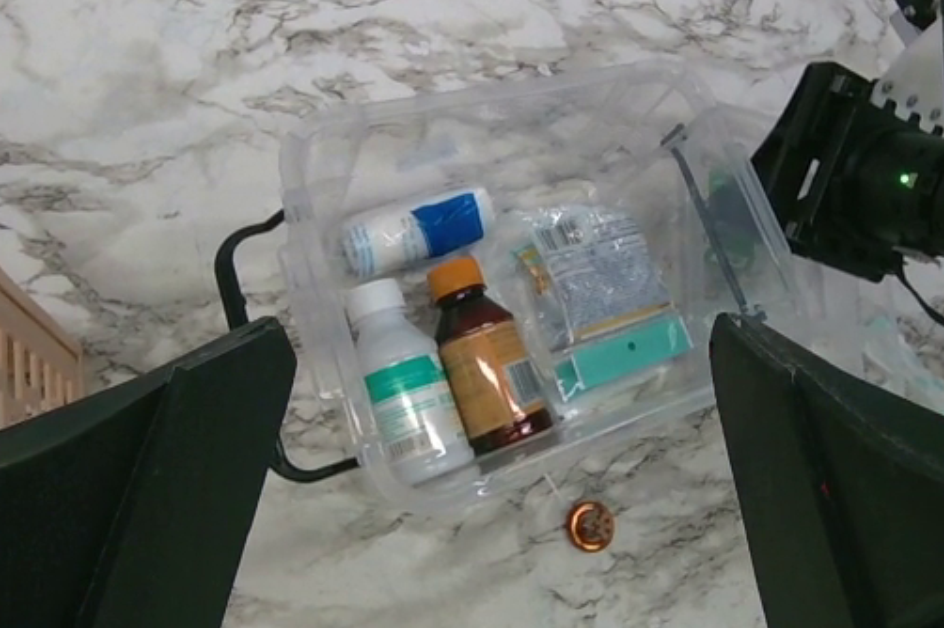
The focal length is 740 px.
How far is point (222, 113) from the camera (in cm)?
41.2
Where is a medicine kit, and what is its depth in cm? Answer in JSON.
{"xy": [555, 230], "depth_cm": 40.6}
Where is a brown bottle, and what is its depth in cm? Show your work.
Position in the image: (487, 369)
Opposite edges: (449, 260), (515, 442)
Size in pixels = sqrt((515 - 449)^2 + (442 - 260)^2) = 194 px
Physical size ≈ 9.9 cm
Distance = focal length * physical size / size in pixels = 740 * 9.9 / 194 = 37.8 cm
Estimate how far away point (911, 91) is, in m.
0.379
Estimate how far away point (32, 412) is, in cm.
26.0
